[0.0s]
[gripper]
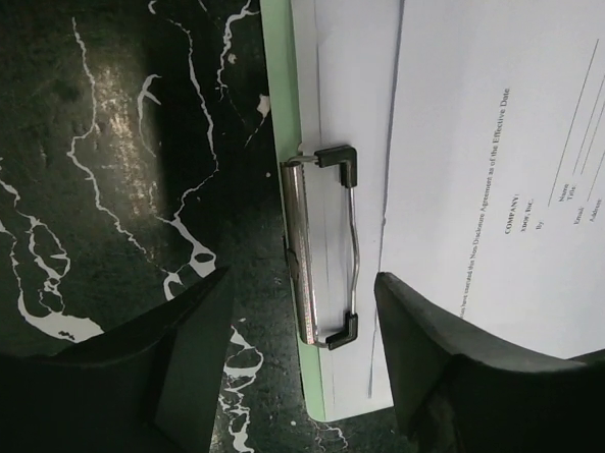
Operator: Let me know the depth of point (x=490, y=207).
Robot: That's 17.8 centimeters.
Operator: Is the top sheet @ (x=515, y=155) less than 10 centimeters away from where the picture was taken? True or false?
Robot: False
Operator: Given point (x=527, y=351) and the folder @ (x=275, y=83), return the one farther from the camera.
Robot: The folder @ (x=275, y=83), it's more distant.
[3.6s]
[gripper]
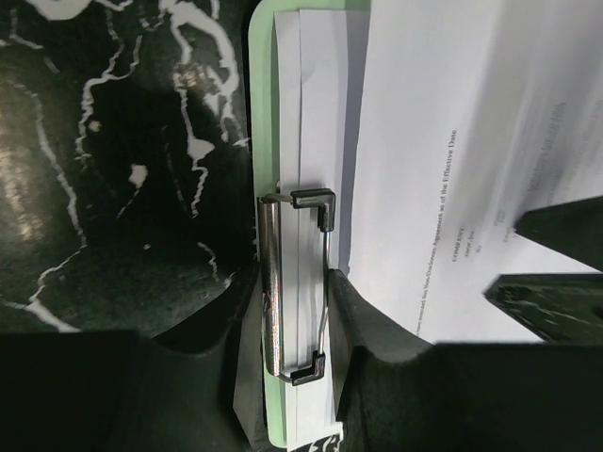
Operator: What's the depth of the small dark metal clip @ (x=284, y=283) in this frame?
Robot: It's 15.1 centimeters away.
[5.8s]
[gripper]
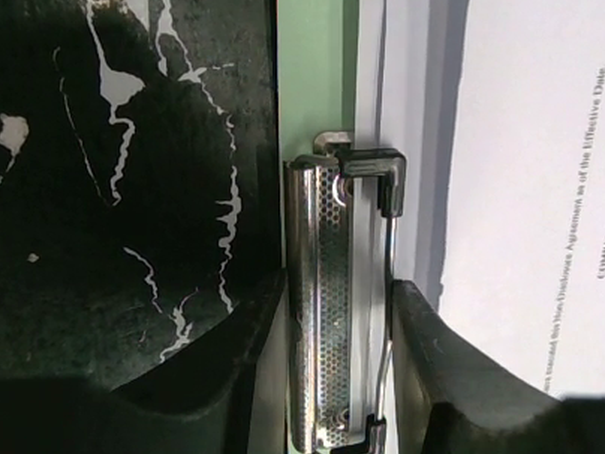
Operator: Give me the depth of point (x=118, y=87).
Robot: It's roughly 11.7 centimeters from the lens.
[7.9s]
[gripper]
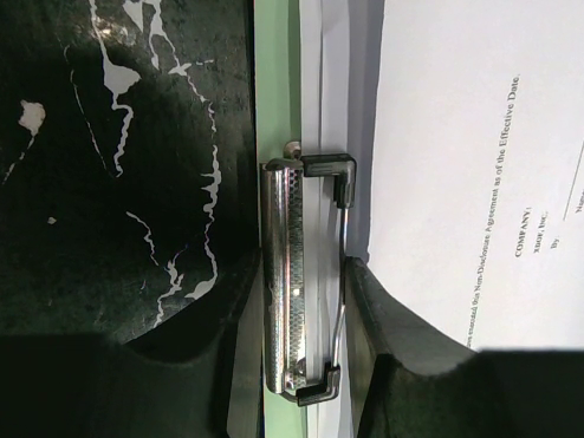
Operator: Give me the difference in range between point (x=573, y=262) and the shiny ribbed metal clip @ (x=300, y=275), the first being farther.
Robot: Point (x=573, y=262) is 3.8 centimeters farther back.
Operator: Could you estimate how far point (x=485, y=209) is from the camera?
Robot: About 16.8 centimeters from the camera.
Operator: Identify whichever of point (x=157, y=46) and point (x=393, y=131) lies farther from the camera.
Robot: Point (x=393, y=131) is the more distant one.
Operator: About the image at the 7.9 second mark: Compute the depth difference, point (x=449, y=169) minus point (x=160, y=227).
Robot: Point (x=449, y=169) is 2.7 centimeters farther back.
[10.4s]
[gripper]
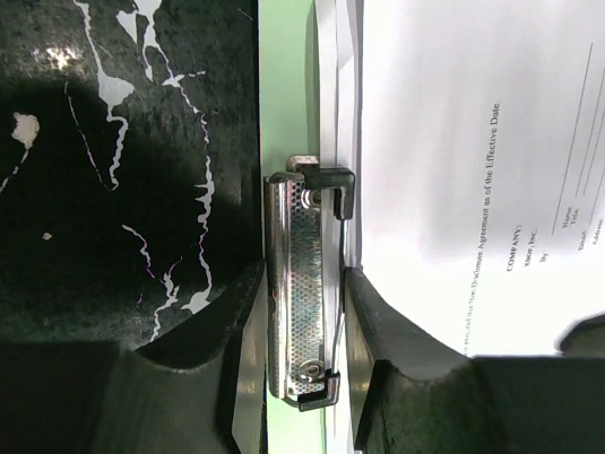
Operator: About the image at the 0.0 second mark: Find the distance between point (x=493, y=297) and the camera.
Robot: 20.6 centimeters or so.
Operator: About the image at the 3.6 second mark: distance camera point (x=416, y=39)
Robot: 13.4 centimeters, roughly.
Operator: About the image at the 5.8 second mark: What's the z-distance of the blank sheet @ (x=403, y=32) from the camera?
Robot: 13.3 centimeters or so.
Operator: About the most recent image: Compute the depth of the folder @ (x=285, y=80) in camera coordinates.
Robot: I'd estimate 13.0 centimeters.
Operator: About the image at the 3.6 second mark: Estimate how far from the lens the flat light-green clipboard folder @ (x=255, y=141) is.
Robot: It's 12.7 centimeters away.
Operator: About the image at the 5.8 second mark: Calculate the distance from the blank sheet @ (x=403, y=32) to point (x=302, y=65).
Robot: I get 2.5 centimeters.
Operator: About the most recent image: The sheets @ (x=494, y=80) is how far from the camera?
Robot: It's roughly 14.7 centimeters from the lens.
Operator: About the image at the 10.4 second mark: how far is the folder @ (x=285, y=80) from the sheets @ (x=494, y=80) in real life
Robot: That's roughly 7.3 centimeters.
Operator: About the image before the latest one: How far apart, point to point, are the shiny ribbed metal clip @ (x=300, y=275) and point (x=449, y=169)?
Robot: Straight line: 6.4 centimeters.
